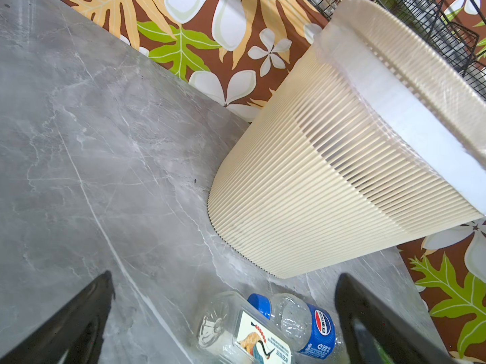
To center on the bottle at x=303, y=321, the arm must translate right.
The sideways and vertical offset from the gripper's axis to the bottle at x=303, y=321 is 10.1 centimetres right and 20.1 centimetres down.
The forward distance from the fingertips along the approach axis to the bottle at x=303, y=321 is 10.3 centimetres.
